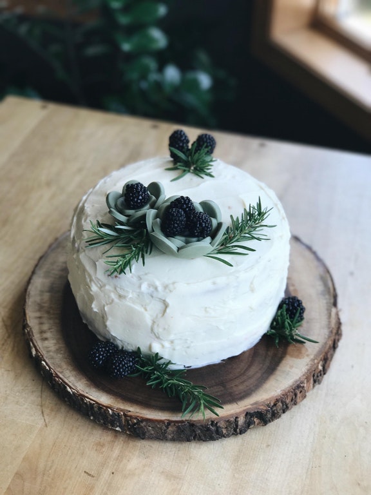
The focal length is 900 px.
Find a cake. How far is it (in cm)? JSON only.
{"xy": [176, 278], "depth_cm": 80.4}
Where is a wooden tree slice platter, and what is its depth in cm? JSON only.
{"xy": [225, 381], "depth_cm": 84.7}
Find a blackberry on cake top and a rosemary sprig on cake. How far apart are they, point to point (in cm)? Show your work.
Blackberry on cake top: at (174, 222), depth ≈ 79.2 cm
Rosemary sprig on cake: at (242, 232), depth ≈ 83.0 cm
Offset across the image ≈ 6.3 cm
Depth offset = 83.0 - 79.2 = 3.8 cm
Distance = √(offset across the image² + depth offset²) = √(6.3² + 3.8²) = 7.4 cm
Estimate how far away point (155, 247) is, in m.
0.821
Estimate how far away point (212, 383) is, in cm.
84.4
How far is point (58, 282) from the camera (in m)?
0.945
